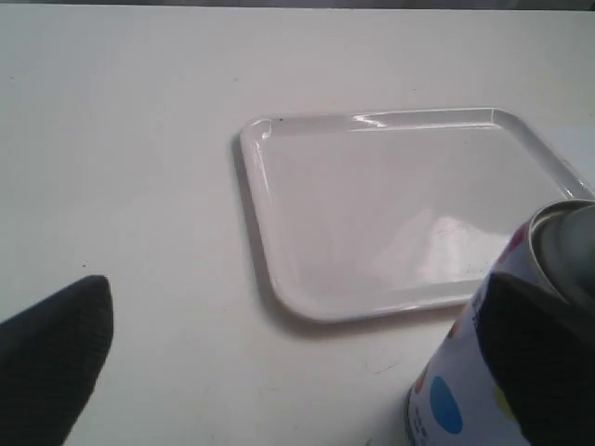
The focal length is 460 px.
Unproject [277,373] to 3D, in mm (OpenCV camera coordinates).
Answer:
(-10, 90, 241)

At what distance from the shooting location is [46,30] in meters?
0.463

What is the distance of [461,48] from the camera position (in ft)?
1.744

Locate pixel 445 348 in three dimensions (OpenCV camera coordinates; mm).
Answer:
(62, 61, 192)

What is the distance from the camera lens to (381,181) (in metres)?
0.354

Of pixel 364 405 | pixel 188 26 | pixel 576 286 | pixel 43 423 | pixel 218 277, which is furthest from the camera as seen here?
pixel 188 26

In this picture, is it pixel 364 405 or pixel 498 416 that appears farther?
pixel 364 405

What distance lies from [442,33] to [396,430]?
47.2cm

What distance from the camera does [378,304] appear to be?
0.276m

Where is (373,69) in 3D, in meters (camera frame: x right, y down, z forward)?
(0.080, -0.138, 0.476)

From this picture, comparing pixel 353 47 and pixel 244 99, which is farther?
pixel 353 47

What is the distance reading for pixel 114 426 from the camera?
0.216 m

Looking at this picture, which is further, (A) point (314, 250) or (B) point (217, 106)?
(B) point (217, 106)

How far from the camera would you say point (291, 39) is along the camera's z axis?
504mm

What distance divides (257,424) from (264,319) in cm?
5.6

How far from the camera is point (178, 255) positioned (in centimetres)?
28.6

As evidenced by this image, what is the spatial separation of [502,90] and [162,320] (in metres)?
0.402

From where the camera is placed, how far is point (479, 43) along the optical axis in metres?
0.547

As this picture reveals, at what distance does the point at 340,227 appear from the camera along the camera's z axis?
317mm

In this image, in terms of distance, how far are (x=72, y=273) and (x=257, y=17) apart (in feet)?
1.245

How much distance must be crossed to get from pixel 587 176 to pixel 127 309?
37.1 cm

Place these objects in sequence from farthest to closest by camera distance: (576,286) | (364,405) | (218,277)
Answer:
(218,277) → (364,405) → (576,286)

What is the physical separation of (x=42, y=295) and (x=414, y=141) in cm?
29.8
